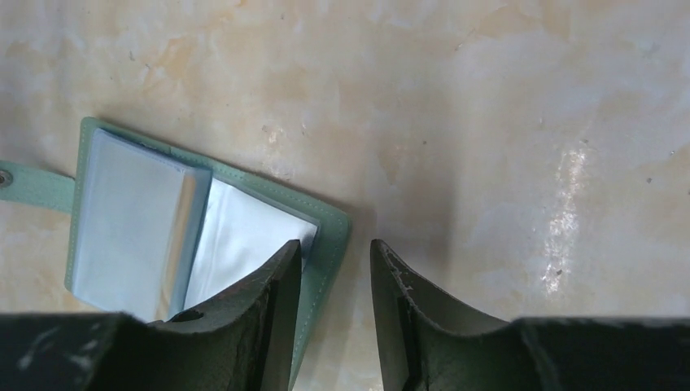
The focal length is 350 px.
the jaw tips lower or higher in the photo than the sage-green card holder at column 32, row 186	Lower
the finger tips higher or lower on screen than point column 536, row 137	Lower
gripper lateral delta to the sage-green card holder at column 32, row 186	Left: 18 centimetres
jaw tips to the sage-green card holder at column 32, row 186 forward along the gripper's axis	6 centimetres
